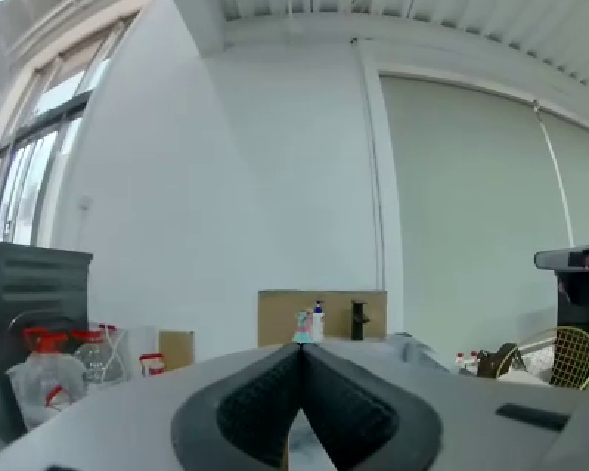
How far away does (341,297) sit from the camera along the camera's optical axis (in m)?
1.014

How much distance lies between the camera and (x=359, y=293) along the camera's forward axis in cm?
101.0

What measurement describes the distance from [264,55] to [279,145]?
799mm

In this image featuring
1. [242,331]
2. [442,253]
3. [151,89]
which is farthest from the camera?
[151,89]

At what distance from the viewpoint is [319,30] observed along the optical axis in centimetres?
125.2

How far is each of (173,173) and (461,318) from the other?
192.3 centimetres

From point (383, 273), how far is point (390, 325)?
0.252m

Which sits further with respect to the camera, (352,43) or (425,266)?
(352,43)

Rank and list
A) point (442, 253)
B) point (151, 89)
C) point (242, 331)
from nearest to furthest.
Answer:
1. point (242, 331)
2. point (442, 253)
3. point (151, 89)

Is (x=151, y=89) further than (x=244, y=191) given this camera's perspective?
Yes

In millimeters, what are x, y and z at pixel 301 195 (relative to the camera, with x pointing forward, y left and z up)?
(1136, -38, 206)

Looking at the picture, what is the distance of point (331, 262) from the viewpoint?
107.3cm

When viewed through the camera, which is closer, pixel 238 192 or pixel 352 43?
pixel 238 192

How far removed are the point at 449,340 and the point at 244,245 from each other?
1290 millimetres

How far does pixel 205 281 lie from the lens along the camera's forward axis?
110.2 centimetres

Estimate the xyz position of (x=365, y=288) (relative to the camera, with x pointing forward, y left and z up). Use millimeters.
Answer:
(1040, -344, -260)

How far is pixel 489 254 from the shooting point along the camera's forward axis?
1.143m

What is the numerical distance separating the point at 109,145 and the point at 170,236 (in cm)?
96.5

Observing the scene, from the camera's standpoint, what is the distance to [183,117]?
50.43 inches

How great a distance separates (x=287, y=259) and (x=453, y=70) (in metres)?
1.939

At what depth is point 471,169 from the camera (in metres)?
1.233

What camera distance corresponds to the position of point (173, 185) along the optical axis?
1.205 m

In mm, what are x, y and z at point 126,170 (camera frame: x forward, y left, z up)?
(1259, 1125, 429)
